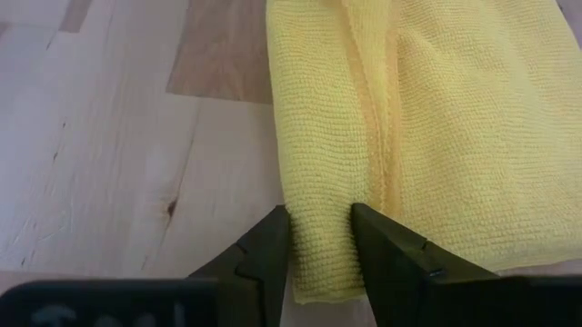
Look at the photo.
viewer distance to the spot at [127, 272]: 92 millimeters
the spot at [209, 25] z-depth: 127 millimeters
nearer of the spot at [473, 228] and the spot at [431, 93]: The spot at [473, 228]
depth reading for the spot at [498, 228]: 93 millimeters
the spot at [389, 48] z distance from camera: 120 millimeters
distance camera to the spot at [252, 121]: 109 millimeters
est. distance the spot at [127, 272] to the spot at [498, 228]: 118 millimeters
